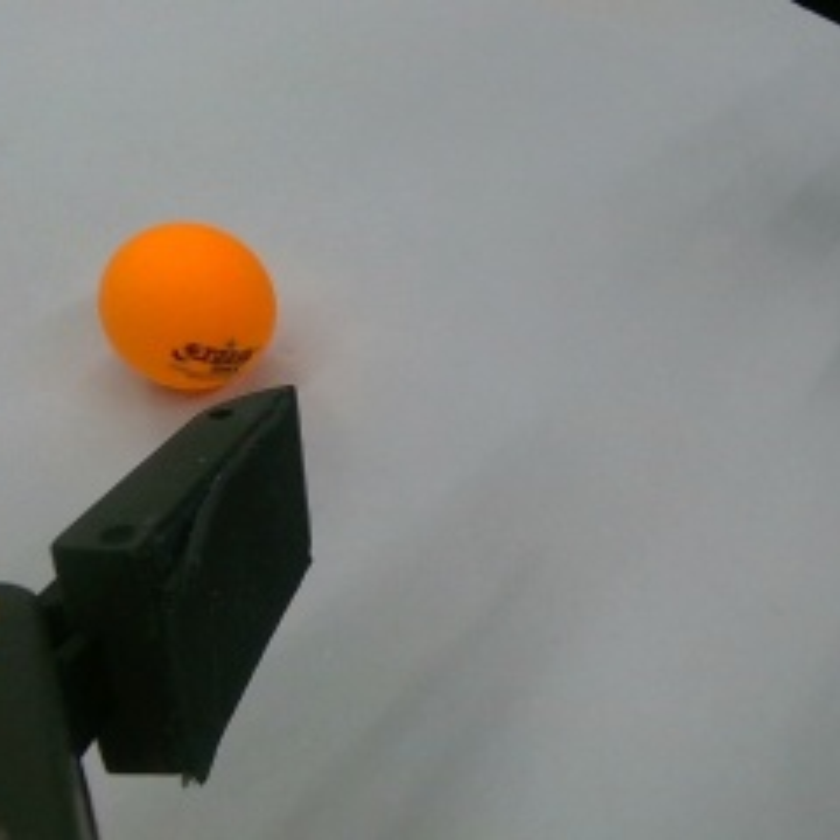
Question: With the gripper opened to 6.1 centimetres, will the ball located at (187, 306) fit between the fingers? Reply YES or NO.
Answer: YES

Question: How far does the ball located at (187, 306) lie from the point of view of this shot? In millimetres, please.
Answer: I'd estimate 171 millimetres.

